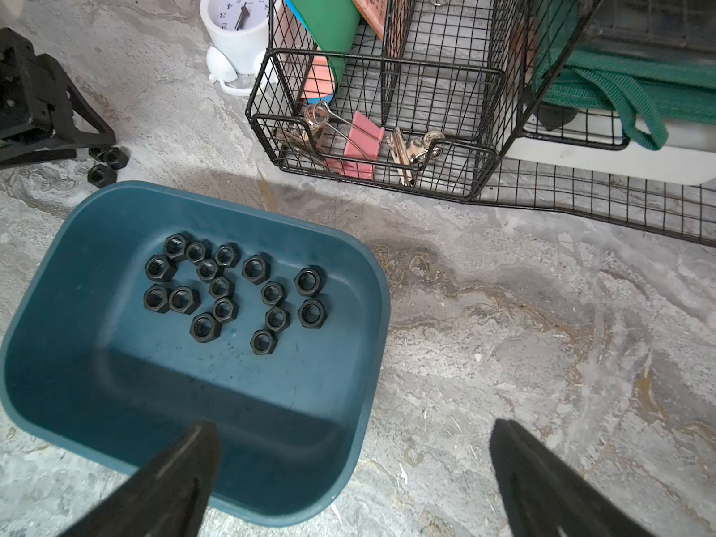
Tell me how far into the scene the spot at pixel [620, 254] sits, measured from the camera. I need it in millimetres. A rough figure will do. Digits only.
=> 256
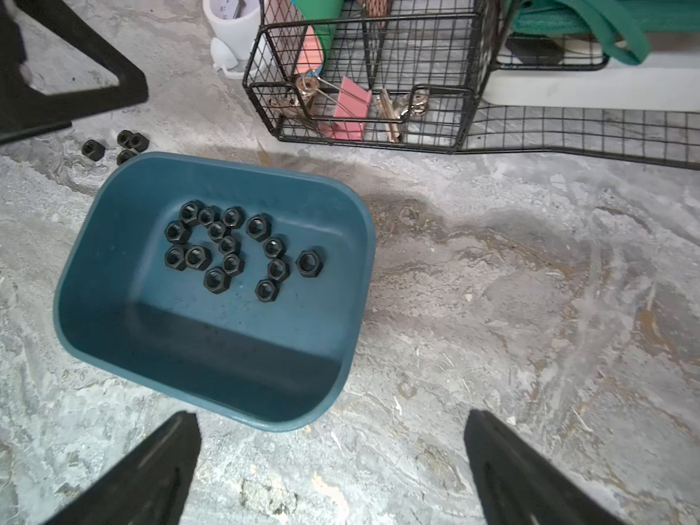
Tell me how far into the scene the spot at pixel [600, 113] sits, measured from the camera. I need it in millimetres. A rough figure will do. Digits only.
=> 271
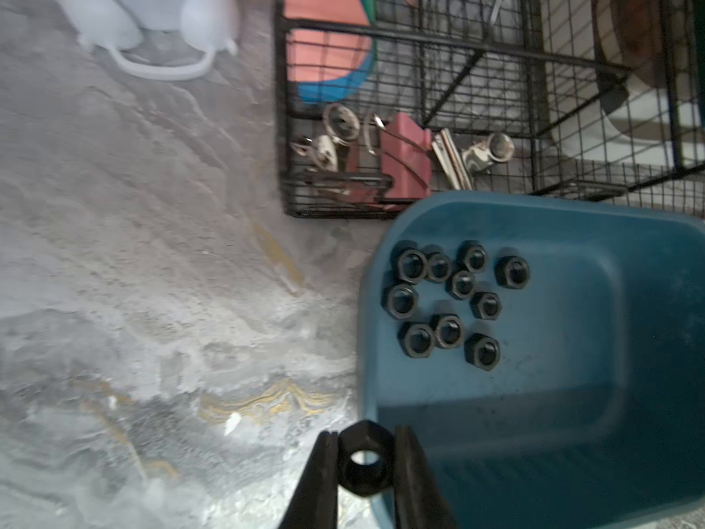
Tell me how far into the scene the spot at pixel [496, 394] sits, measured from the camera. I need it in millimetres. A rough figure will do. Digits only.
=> 207
